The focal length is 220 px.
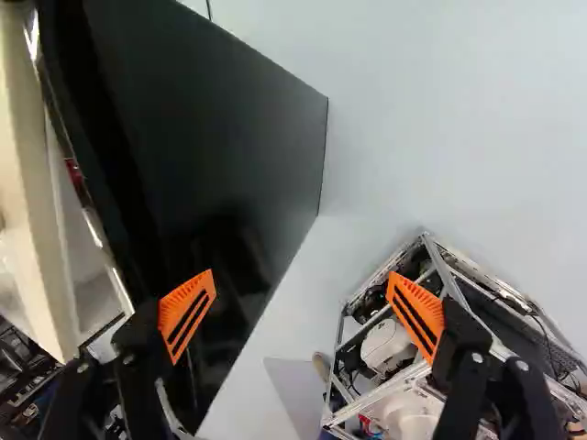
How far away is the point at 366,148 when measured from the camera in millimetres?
812

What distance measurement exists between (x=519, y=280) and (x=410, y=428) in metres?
0.742

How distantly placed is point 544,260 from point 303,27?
1187mm

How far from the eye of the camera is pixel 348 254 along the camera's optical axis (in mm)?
1006

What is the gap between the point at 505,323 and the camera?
61.3 cm

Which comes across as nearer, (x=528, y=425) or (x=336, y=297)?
(x=528, y=425)

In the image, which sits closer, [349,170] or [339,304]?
[349,170]

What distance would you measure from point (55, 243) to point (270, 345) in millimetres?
1419

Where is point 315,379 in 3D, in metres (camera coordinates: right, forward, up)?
(0.082, 1.437, -0.980)

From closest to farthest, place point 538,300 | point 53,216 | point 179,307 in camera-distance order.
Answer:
1. point 179,307
2. point 53,216
3. point 538,300

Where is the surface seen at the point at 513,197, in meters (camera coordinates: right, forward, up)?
(0.722, 0.743, 0.110)

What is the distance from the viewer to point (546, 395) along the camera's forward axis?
0.086 meters

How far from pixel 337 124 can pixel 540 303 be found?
1072mm

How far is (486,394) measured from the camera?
101mm

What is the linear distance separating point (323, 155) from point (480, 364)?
31.67 inches

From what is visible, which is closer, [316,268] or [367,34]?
[367,34]

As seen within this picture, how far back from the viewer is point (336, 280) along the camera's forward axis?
1081 mm

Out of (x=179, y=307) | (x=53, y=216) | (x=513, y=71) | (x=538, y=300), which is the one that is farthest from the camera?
(x=538, y=300)

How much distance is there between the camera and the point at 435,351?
0.118 metres

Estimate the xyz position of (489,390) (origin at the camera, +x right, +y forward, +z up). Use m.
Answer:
(0.088, 0.101, -0.076)

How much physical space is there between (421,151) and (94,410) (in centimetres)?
91.5

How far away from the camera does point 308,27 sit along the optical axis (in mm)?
712

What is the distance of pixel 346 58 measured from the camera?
720 mm
